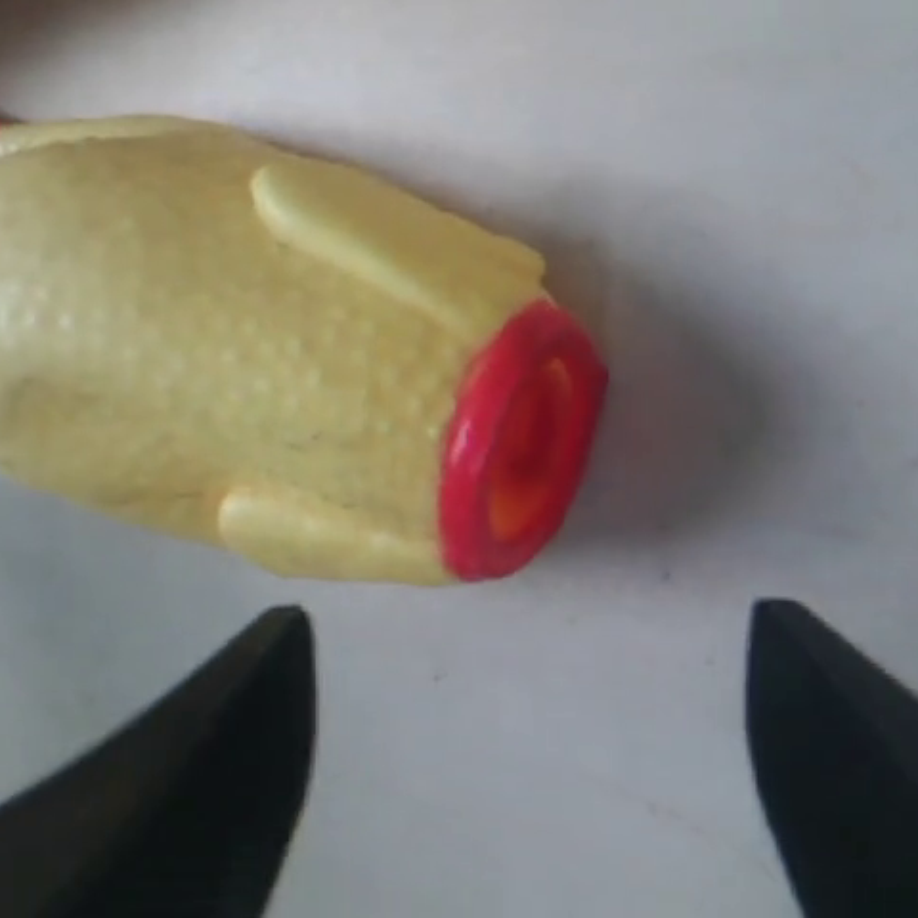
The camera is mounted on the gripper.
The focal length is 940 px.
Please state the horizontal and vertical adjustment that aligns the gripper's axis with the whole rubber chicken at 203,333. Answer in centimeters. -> 5.0 to the left; 3.3 up
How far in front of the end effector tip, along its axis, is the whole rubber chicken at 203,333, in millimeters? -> 42
